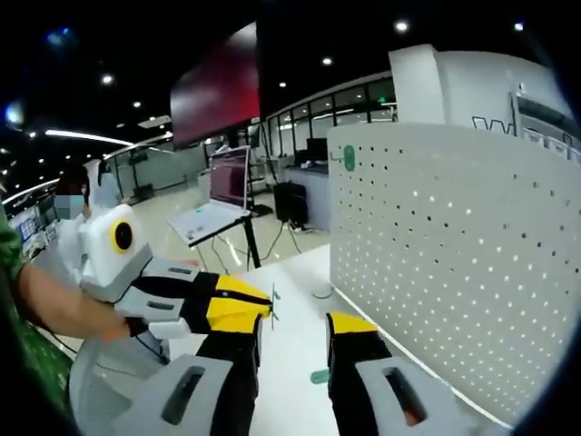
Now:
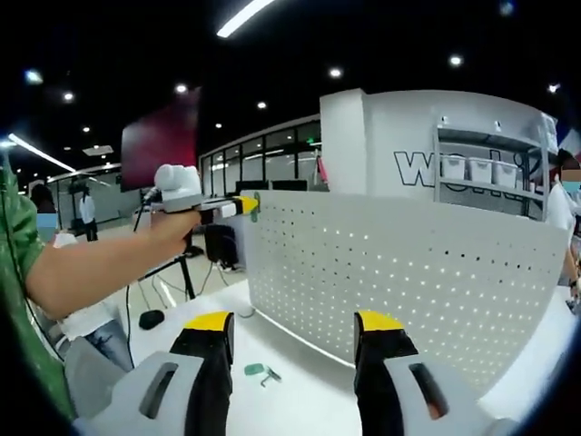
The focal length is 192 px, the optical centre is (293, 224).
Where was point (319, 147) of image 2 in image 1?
[393, 106]
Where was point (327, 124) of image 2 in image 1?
[400, 81]
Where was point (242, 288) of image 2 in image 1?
[318, 259]
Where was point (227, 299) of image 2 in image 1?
[298, 272]
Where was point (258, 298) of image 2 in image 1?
[341, 276]
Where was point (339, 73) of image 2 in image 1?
[405, 26]
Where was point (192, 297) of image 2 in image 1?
[256, 264]
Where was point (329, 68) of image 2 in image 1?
[395, 21]
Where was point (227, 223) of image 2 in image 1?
[297, 181]
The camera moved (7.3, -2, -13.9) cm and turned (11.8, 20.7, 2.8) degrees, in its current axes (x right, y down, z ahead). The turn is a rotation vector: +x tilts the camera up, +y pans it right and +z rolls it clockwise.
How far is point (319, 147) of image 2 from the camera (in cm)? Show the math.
Same point in image 1: (393, 106)
Lens distortion: too large to triangulate
Estimated depth: about 355.5 cm
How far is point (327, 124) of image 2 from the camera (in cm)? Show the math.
Same point in image 1: (400, 81)
Lens distortion: too large to triangulate
Estimated depth: about 257.2 cm
